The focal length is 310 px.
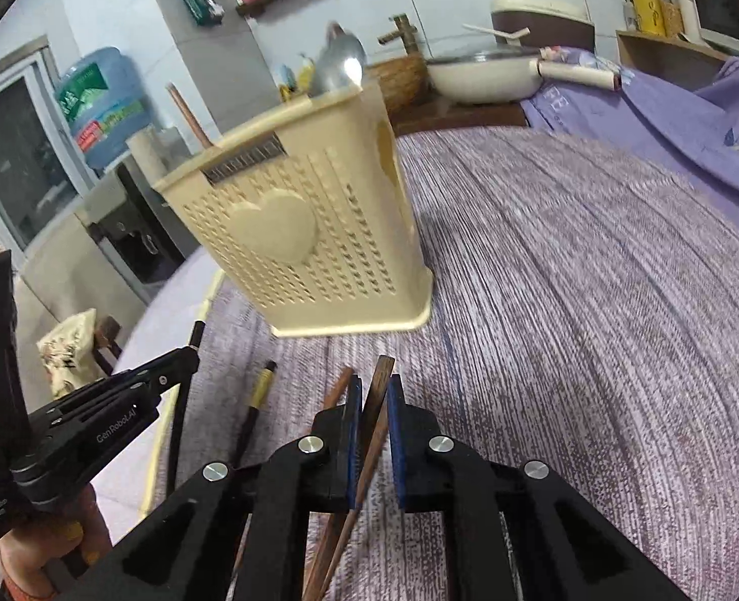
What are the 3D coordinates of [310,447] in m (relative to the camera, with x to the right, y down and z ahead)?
(-0.015, 0.038, 0.073)

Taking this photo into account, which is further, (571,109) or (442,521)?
(571,109)

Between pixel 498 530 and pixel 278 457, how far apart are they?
0.175 ft

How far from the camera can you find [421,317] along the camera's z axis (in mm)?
212

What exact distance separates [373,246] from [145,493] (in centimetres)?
27.5

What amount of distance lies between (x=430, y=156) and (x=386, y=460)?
0.403m

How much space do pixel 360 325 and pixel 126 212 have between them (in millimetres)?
882

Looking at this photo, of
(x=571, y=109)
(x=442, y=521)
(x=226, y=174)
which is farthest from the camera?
(x=571, y=109)

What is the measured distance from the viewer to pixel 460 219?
284mm

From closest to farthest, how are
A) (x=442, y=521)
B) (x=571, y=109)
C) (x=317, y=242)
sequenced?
(x=442, y=521) → (x=317, y=242) → (x=571, y=109)

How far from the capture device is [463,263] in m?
0.241

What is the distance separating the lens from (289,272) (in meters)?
0.195

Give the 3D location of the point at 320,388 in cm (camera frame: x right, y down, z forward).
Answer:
(-3.3, 6.0, 20.4)

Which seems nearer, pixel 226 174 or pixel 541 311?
pixel 226 174

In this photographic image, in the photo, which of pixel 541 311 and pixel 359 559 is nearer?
pixel 359 559

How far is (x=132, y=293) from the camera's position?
3.045 feet

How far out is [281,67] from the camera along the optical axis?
0.897m

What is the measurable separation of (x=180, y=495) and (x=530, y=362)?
178 mm

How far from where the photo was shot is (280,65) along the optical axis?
0.891 metres

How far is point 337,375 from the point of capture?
207mm

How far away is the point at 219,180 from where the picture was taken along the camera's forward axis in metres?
0.145

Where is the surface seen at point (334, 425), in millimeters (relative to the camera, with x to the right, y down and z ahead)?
(-10, 37, 87)

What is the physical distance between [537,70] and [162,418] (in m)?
0.824
